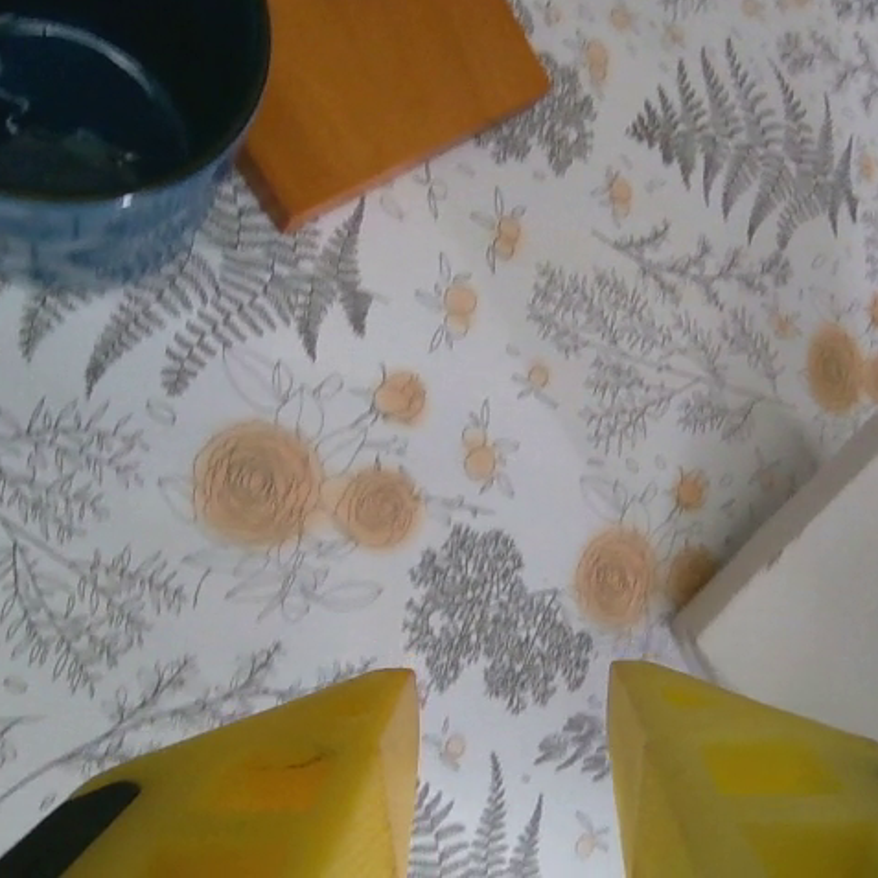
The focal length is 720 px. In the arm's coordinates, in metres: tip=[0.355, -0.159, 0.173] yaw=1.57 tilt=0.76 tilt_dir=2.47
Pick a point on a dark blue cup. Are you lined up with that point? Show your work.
Dark blue cup: pixel (72, 105)
Going straight down, the gripper lands at: (264, 597)
Gap right in the picture ~ -0.059 m
Gap up in the picture ~ 0.145 m
Picture right, in the arm's axes = (cos(yaw), sin(yaw)) = (cos(1.57), sin(1.57)) = (0.001, 1.000)
Picture up, in the arm's axes = (-sin(yaw), cos(yaw)) = (-1.000, 0.001)
Move = gap right * picture right + gap up * picture up = -0.059 * (0.001, 1.000) + 0.145 * (-1.000, 0.001) = (-0.145, -0.059) m
Goal = tip + move = (0.355, -0.159) + (-0.145, -0.059) = (0.210, -0.218) m
Distance to move = sqrt((-0.145)**2 + (-0.059)**2) = 0.157 m
Lined up (within 0.02 m)? 0.157 >= 0.02, so no
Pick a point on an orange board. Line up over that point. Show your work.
Orange board: pixel (385, 87)
Going straight down, the gripper lands at: (264, 597)
Gap right in the picture ~ 0.031 m
Gap up in the picture ~ 0.169 m
Picture right, in the arm's axes = (cos(yaw), sin(yaw)) = (cos(1.57), sin(1.57)) = (0.001, 1.000)
Picture up, in the arm's axes = (-sin(yaw), cos(yaw)) = (-1.000, 0.001)
Move = gap right * picture right + gap up * picture up = 0.031 * (0.001, 1.000) + 0.169 * (-1.000, 0.001) = (-0.169, 0.031) m
Goal = tip + move = (0.355, -0.159) + (-0.169, 0.031) = (0.186, -0.128) m
Distance to move = sqrt((-0.169)**2 + 0.031**2) = 0.172 m
Lined up to begin with (within 0.02 m)? 0.172 >= 0.02, so no
